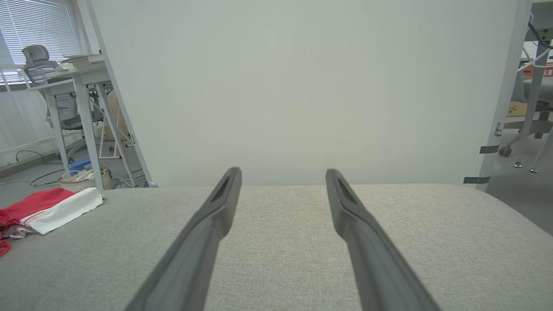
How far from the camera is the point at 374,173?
65.2 cm

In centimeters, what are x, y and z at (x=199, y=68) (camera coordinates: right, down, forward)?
(-23.7, -27.7, 66.0)

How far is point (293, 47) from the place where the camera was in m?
0.57

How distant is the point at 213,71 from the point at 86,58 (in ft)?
2.18

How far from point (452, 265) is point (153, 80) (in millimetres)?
889

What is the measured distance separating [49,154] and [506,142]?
4.29m

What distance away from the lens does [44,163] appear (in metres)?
2.33

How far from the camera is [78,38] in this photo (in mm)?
2646

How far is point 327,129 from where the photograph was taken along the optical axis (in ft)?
2.09

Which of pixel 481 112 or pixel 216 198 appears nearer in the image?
pixel 216 198

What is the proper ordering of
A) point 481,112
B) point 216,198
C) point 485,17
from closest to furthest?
point 216,198 < point 485,17 < point 481,112

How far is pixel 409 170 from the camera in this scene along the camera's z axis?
622 mm

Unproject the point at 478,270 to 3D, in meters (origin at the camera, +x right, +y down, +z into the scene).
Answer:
(0.254, 0.143, 0.252)

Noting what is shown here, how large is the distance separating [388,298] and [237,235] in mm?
324

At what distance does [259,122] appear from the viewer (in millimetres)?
685

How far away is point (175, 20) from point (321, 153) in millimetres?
599

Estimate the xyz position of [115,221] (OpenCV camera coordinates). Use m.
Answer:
(-0.332, 0.136, 0.432)

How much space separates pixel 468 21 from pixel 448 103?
18.9 centimetres

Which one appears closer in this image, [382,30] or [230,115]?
[382,30]

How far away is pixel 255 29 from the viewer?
576 mm

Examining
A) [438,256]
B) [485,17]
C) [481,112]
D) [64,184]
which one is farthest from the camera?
[64,184]

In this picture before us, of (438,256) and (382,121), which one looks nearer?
(438,256)

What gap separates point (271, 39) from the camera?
22.69 inches
